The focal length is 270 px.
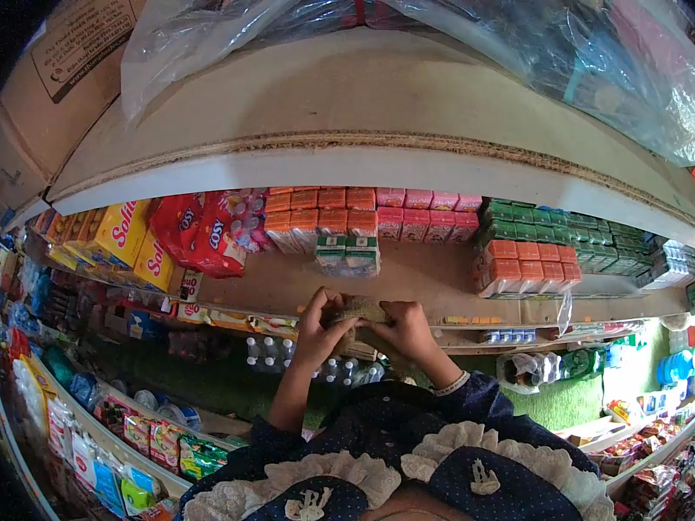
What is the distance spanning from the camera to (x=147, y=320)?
4.071ft

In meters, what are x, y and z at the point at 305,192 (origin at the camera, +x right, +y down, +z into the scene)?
(-0.080, -0.129, 0.494)

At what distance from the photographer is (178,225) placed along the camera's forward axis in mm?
485

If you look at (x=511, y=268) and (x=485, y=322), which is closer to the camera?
(x=511, y=268)

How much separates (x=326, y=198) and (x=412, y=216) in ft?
0.54

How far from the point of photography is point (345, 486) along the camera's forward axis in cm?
17.1

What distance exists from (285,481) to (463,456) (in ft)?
0.57

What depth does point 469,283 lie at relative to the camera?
0.52 meters

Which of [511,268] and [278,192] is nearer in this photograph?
[511,268]

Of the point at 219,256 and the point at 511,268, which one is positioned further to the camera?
the point at 219,256

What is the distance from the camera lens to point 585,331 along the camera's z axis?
68.9 centimetres

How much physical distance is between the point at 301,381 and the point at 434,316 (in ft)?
0.94

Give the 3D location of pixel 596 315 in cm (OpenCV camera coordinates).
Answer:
(62.0, 13.5, 44.2)

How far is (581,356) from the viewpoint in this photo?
104.4 cm

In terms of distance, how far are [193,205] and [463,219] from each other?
58.7cm

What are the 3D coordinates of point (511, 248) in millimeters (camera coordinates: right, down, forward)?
(289, -23, 410)

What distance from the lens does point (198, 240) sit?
1.620ft

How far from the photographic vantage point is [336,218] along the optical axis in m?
0.46

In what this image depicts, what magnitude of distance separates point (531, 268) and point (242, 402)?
5.357ft

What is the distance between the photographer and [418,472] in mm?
172

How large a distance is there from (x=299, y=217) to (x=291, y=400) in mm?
306
